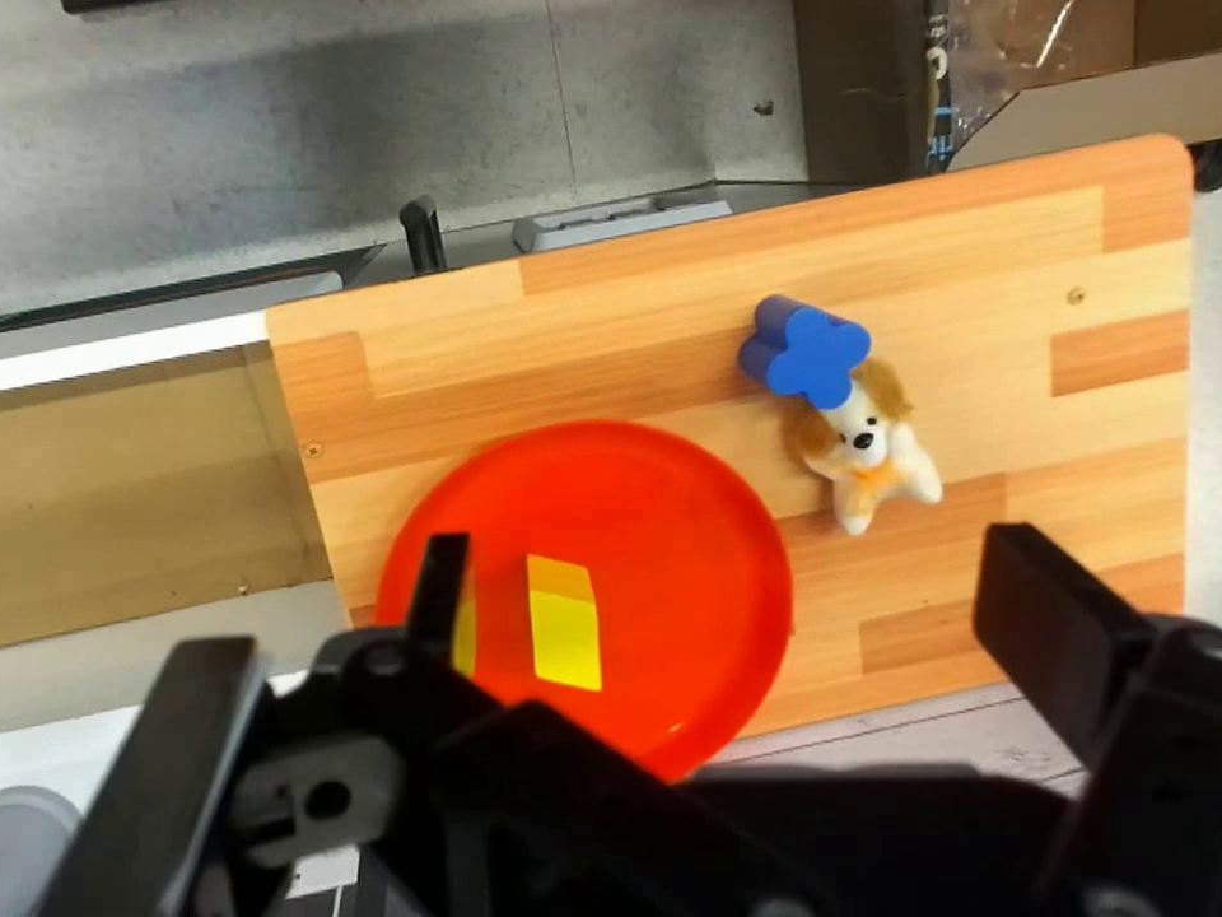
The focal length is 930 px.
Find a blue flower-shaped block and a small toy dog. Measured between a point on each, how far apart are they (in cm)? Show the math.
Blue flower-shaped block: pixel (814, 357), depth ≈ 36.0 cm
Small toy dog: pixel (877, 460), depth ≈ 37.1 cm
Offset in the image plane ≈ 4.9 cm
Depth offset = 37.1 − 36.0 = 1.1 cm
Distance = √(offset in the image plane² + depth offset²) = √(4.9² + 1.1²) = 5.0 cm
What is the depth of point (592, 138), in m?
0.904
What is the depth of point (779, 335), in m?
0.362
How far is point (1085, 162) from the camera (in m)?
0.398
